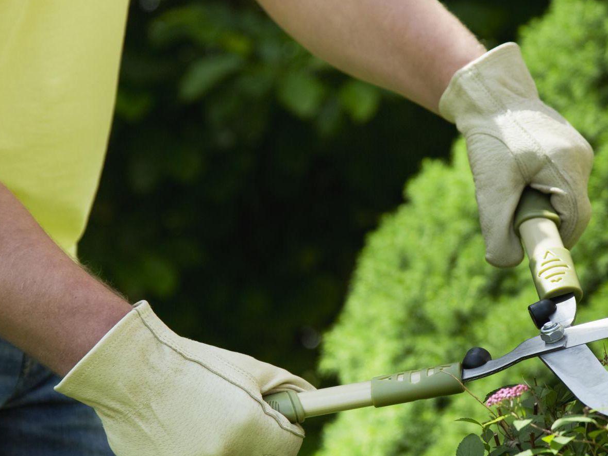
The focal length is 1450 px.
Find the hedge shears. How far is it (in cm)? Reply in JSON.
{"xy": [543, 343], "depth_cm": 122.2}
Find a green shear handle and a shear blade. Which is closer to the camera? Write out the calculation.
Green shear handle: at (545, 247), depth ≈ 132.5 cm
Shear blade: at (589, 382), depth ≈ 113.8 cm
Depths: 113.8 < 132.5
Answer: shear blade
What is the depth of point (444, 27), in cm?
147.3
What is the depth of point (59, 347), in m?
1.185
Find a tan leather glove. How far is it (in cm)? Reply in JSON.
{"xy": [182, 404], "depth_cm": 120.1}
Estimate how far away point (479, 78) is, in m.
1.431
